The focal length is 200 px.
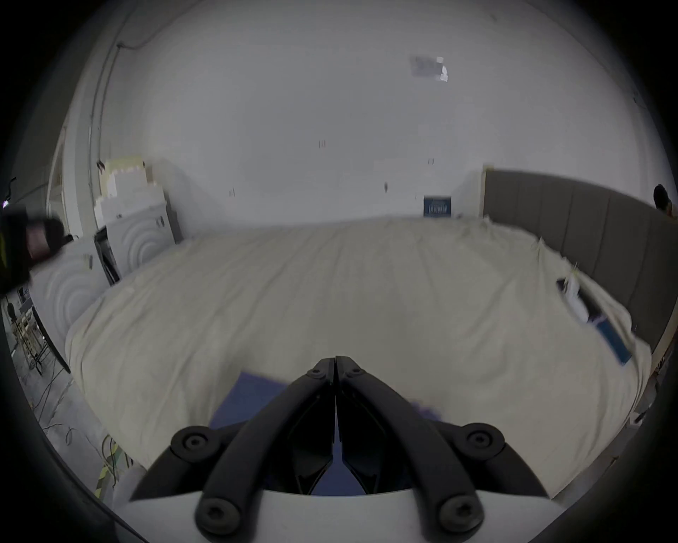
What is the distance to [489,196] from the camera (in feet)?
2.711

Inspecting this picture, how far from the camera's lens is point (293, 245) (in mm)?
739

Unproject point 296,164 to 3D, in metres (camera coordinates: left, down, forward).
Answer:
(0.245, -0.616, 1.038)

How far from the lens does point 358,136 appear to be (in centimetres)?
93.5

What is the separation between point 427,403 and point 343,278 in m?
0.333

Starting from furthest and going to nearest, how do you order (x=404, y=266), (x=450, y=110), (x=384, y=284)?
(x=450, y=110) > (x=404, y=266) > (x=384, y=284)

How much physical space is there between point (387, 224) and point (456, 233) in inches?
12.72

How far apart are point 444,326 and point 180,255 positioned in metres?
1.137

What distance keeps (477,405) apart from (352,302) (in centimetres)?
28.4

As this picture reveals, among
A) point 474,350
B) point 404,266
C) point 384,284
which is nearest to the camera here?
point 474,350

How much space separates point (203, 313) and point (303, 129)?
1.059 meters

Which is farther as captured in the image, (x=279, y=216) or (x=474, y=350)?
(x=279, y=216)

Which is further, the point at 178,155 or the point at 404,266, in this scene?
the point at 178,155

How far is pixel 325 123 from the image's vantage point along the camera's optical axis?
917mm

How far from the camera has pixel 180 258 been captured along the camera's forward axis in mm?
784

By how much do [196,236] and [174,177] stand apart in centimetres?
56.8

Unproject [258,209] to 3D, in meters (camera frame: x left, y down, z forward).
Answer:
(0.515, -0.401, 1.179)

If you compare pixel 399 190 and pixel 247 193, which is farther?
pixel 247 193

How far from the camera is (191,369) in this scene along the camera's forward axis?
0.807 feet

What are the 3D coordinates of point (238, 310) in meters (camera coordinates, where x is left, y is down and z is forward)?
(0.214, 0.082, 0.389)

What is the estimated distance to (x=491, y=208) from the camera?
2.707 ft

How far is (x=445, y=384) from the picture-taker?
0.696 ft

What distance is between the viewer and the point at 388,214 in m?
1.112
